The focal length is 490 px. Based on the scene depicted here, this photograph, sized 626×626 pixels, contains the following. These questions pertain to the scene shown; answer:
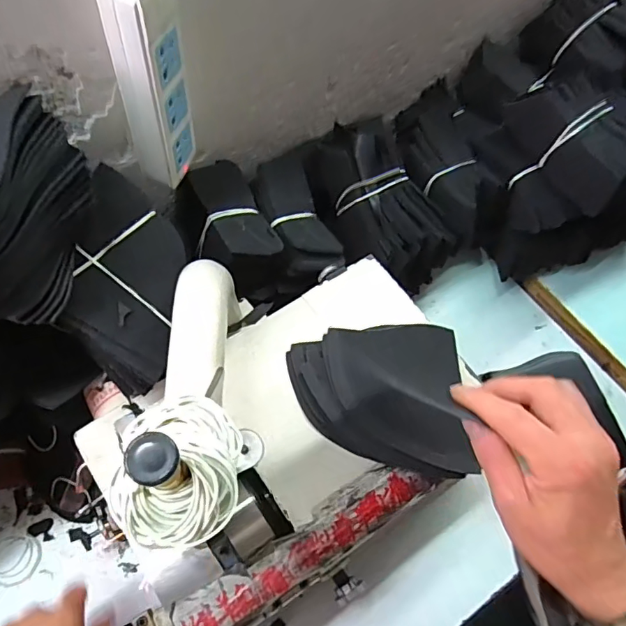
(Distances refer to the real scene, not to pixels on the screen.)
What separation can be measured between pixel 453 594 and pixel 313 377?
11.21 inches

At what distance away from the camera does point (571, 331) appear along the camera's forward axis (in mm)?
661

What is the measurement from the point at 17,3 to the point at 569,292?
2.192ft

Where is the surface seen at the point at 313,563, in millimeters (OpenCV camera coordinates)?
(0, 208, 393)

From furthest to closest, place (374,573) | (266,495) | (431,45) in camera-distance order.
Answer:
(431,45) > (374,573) > (266,495)

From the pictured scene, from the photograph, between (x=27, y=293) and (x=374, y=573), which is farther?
(x=374, y=573)

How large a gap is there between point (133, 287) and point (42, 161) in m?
0.113

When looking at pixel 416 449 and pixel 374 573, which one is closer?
pixel 416 449

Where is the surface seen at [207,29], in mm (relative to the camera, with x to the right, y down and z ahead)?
(-95, -250, 458)

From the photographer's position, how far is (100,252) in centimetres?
39.0

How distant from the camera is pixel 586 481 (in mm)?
265

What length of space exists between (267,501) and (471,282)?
41.9 centimetres

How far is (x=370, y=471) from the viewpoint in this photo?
425 mm

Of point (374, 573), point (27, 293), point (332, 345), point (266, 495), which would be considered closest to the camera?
point (27, 293)

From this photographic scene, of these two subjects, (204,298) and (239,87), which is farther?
(239,87)

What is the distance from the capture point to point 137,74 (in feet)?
1.205

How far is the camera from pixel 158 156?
428 mm

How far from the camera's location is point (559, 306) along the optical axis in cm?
66.9

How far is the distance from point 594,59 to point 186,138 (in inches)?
21.49

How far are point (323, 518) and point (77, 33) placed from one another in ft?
1.376

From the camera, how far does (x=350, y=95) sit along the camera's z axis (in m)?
0.632

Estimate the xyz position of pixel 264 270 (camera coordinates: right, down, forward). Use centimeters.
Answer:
(-5.1, -4.3, 51.9)

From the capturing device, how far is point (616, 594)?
0.272 metres
